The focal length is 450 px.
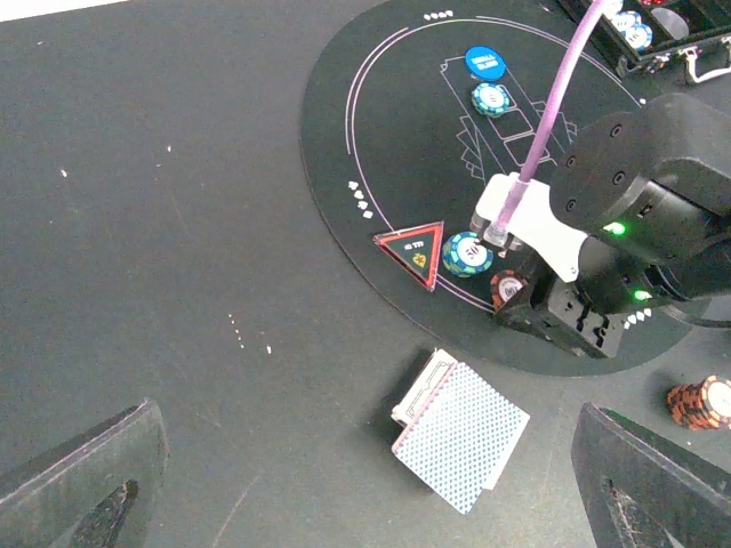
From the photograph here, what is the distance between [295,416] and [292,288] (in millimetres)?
102

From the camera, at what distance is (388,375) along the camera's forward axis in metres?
0.362

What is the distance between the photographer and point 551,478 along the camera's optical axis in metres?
0.357

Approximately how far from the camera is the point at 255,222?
15.28 inches

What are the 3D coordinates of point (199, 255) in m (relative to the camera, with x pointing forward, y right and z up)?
(0.367, -0.137, 0.018)

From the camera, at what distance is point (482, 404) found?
330 mm

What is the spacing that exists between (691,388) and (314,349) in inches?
12.97

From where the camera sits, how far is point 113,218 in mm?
363

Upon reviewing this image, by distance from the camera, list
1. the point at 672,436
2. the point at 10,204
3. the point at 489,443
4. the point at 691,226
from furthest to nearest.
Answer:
the point at 672,436, the point at 10,204, the point at 489,443, the point at 691,226

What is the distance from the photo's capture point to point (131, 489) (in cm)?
8.2

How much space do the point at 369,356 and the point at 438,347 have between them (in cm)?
6.0

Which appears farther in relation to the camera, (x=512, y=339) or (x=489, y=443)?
(x=512, y=339)

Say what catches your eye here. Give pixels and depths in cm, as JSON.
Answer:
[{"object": "cards", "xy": [459, 443], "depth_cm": 31.5}]

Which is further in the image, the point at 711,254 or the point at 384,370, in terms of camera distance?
the point at 384,370

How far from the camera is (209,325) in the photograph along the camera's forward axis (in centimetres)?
34.8

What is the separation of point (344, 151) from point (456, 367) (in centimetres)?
23.1

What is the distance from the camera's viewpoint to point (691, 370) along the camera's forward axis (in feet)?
1.386

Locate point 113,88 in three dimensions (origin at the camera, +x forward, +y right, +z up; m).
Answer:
(0.409, -0.233, 0.175)
